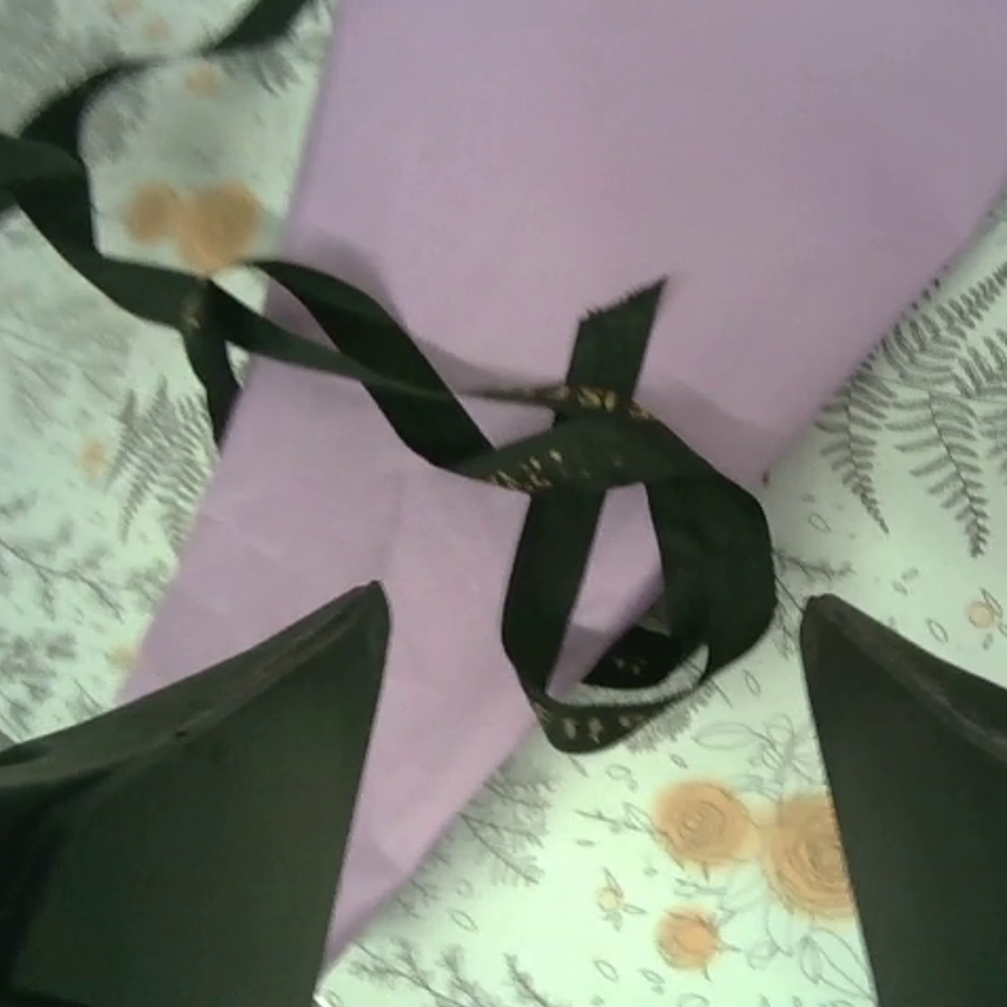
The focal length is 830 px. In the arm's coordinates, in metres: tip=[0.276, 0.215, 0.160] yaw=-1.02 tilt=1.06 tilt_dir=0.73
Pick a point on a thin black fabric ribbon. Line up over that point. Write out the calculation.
Thin black fabric ribbon: pixel (604, 444)
Spot straight below the gripper: (711, 623)
Error right in the image ≈ -0.028 m
Error up in the image ≈ 0.055 m
Image right, in the arm's axes = (cos(yaw), sin(yaw)) = (cos(-1.02), sin(-1.02)) = (0.523, -0.852)
Image up, in the arm's axes = (-sin(yaw), cos(yaw)) = (0.852, 0.523)
Move = error right · image right + error up · image up = -0.028 · (0.523, -0.852) + 0.055 · (0.852, 0.523) = (0.032, 0.053) m
Goal = tip + move = (0.276, 0.215) + (0.032, 0.053) = (0.308, 0.268) m
Length of the move = √(0.032² + 0.053²) = 0.062 m
Already lined up (within 0.02 m)? 0.062 ≥ 0.02, so no
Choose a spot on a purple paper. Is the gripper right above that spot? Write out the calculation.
Purple paper: pixel (520, 163)
Spot straight below the gripper: (711, 623)
Error right in the image ≈ -0.065 m
Error up in the image ≈ 0.165 m
Image right, in the arm's axes = (cos(yaw), sin(yaw)) = (cos(-1.02), sin(-1.02)) = (0.523, -0.852)
Image up, in the arm's axes = (-sin(yaw), cos(yaw)) = (0.852, 0.523)
Move = error right · image right + error up · image up = -0.065 · (0.523, -0.852) + 0.165 · (0.852, 0.523) = (0.107, 0.142) m
Goal = tip + move = (0.276, 0.215) + (0.107, 0.142) = (0.383, 0.357) m
Length of the move = √(0.107² + 0.142²) = 0.178 m
Lined up (within 0.02 m)? 0.178 ≥ 0.02, so no
